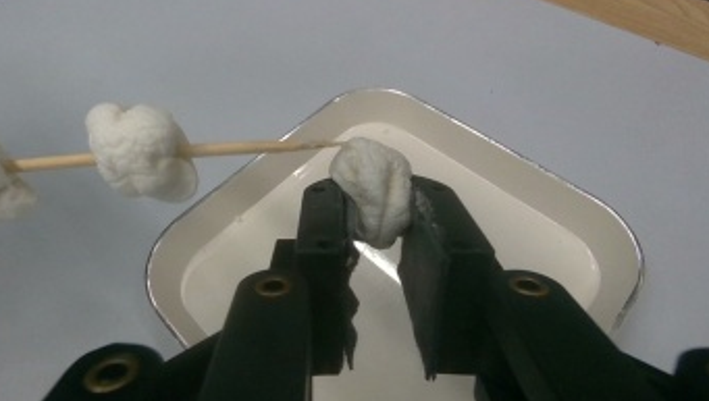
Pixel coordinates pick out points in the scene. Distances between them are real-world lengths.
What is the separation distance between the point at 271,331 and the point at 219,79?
9.09 inches

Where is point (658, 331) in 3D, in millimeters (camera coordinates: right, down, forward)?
(110, 48, 171)

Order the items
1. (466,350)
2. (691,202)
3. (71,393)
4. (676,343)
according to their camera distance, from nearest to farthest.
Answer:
1. (71,393)
2. (466,350)
3. (676,343)
4. (691,202)

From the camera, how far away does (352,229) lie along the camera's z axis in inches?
3.80

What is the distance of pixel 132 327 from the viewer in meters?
0.177

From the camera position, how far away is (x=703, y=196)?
203mm

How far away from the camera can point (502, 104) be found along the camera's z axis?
241mm

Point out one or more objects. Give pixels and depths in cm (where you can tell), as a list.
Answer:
- tray (558,225): 19.4 cm
- top marshmallow (373,192): 9.6 cm
- stick (246,148)

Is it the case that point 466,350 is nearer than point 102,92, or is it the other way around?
point 466,350

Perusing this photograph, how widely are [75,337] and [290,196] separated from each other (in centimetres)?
10.6

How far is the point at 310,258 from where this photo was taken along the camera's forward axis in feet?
0.254

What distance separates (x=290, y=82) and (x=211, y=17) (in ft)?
0.305

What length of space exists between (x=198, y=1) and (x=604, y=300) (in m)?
0.306

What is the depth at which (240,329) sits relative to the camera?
0.062m

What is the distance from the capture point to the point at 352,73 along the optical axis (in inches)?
10.27

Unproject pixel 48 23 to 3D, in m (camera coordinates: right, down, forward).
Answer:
(-0.218, -0.126, 0.307)

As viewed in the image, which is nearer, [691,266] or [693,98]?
[691,266]

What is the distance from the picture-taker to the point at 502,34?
27.6 centimetres
